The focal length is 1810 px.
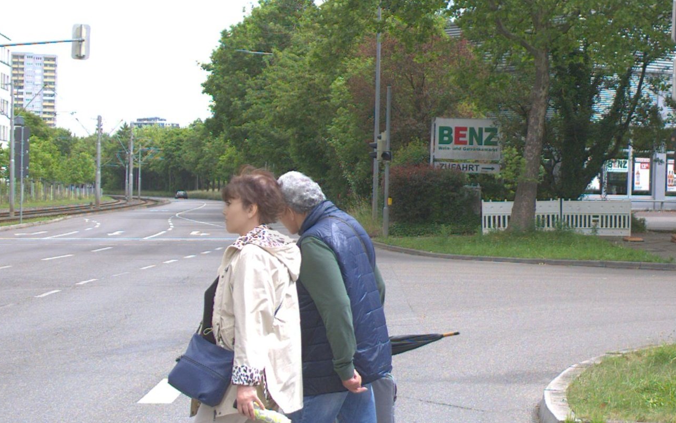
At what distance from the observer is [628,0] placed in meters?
41.8

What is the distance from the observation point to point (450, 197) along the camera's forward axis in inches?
2104

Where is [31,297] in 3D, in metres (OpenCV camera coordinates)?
(-4.09, 1.15, 24.24)

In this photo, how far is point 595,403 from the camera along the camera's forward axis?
39.0 feet

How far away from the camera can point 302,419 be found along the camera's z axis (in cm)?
716

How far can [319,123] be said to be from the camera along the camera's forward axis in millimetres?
74008

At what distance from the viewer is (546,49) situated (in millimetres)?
46436

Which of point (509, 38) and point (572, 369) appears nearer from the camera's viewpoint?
point (572, 369)

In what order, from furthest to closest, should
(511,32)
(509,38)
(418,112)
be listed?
1. (418,112)
2. (509,38)
3. (511,32)

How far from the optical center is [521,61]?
165 ft

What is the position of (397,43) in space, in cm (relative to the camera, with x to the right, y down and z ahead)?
(190, -535, 5827)

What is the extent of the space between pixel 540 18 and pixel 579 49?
17.3 feet

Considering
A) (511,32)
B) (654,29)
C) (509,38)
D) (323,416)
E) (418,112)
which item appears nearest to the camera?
(323,416)

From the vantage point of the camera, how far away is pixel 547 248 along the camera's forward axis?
4155 centimetres

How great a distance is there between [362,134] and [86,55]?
1029cm

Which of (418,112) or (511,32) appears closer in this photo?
(511,32)

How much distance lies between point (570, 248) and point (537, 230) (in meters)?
5.21

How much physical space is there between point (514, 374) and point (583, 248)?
2748 cm

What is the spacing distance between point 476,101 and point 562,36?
26.5 feet

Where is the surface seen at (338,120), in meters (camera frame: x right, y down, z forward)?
(0.01, -3.24, 65.11)

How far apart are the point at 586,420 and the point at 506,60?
127ft

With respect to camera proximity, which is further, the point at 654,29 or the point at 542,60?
the point at 542,60

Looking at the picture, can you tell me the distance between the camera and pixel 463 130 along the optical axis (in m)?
55.2
